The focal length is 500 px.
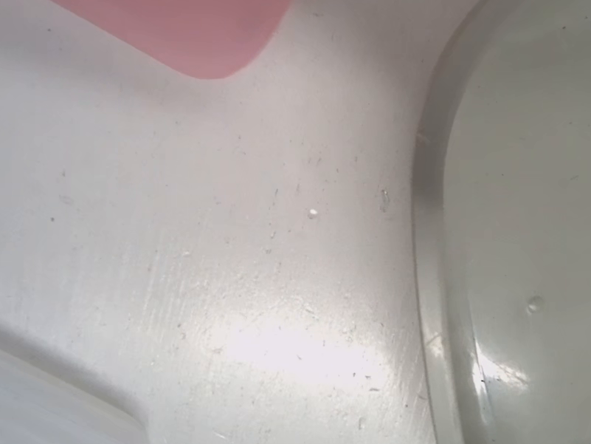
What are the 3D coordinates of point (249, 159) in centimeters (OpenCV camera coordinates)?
(-1.6, -2.3, 18.4)

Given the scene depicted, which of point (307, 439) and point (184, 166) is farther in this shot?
point (307, 439)

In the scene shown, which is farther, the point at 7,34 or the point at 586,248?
the point at 586,248

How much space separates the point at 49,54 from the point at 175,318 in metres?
0.101

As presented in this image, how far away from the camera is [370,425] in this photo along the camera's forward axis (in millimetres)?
231

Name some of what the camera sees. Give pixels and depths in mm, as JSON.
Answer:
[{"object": "bright glare", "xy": [289, 348], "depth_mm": 212}]

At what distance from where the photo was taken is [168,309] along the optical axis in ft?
0.653

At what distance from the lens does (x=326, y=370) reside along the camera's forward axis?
218 mm

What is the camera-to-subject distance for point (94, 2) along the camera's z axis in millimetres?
164

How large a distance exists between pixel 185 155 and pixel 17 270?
0.073 meters

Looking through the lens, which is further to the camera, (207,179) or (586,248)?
(586,248)

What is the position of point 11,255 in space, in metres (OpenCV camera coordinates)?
(-0.103, 0.010, 0.188)

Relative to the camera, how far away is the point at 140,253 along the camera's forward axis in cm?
19.1

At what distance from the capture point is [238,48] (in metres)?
0.171

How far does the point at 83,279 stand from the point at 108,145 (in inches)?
1.91

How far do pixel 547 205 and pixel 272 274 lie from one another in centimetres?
11.7

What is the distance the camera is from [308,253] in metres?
0.199

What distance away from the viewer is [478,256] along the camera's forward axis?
0.207 m
